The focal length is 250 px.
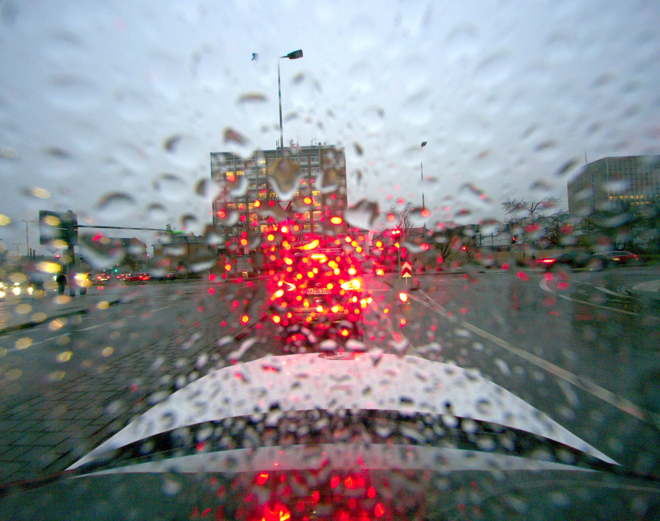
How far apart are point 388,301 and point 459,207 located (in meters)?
5.55

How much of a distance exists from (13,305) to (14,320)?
27.5 feet

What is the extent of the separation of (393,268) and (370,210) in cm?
479

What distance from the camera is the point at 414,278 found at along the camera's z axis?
40.5ft

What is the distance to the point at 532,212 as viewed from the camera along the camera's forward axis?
149 feet

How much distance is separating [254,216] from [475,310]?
10349 mm

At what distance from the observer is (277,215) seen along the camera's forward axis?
12.7 metres

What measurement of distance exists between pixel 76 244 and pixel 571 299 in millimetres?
29403

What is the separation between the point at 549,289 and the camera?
10.4m

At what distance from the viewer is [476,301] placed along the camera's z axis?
849 cm

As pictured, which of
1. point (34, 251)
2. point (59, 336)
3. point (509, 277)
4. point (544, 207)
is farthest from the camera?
point (34, 251)

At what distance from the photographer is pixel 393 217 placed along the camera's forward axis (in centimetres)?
1556

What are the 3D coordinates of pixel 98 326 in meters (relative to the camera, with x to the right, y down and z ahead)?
(-6.46, 1.81, 6.74)

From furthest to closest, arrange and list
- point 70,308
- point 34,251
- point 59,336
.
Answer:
1. point 34,251
2. point 70,308
3. point 59,336

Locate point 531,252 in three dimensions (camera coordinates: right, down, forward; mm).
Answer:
(43383, -1382, 54309)

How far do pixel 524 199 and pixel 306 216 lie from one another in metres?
46.9

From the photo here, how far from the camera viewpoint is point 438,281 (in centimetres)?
1195

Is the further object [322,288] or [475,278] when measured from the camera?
[475,278]

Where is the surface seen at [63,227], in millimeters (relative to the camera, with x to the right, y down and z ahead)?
(-19660, -2234, 17902)

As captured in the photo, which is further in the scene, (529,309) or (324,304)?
(529,309)

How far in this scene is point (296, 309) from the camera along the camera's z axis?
15.5 ft

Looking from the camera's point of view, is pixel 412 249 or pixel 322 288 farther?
pixel 412 249

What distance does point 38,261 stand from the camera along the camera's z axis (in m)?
53.3
